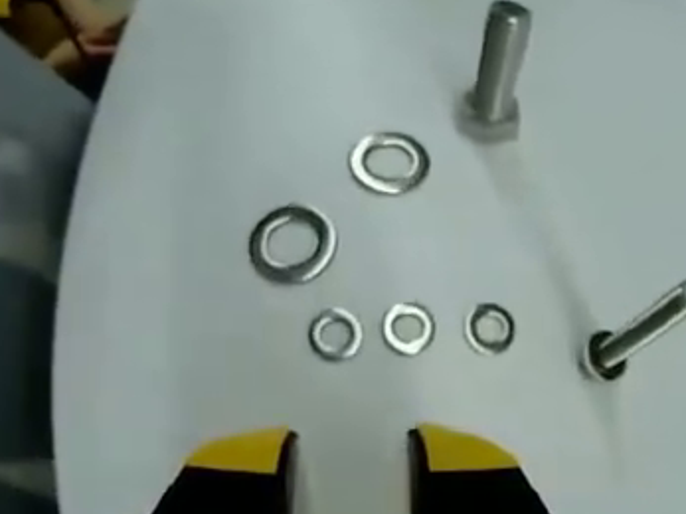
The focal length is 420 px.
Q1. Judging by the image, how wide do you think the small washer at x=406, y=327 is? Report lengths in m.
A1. 0.019

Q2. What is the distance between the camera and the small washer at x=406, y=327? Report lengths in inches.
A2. 5.9

